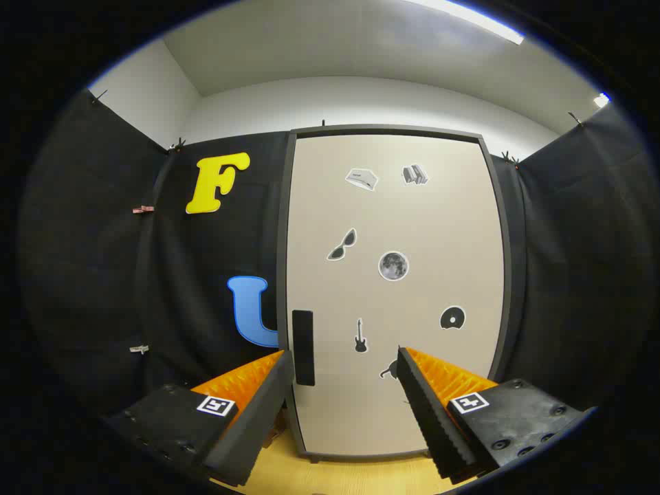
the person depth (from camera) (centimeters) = Can't see any person.
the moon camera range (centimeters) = 32
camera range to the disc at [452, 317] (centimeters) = 29
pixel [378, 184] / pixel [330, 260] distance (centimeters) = 16
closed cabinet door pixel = [443, 227]
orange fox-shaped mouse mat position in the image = No orange fox-shaped mouse mat visible.
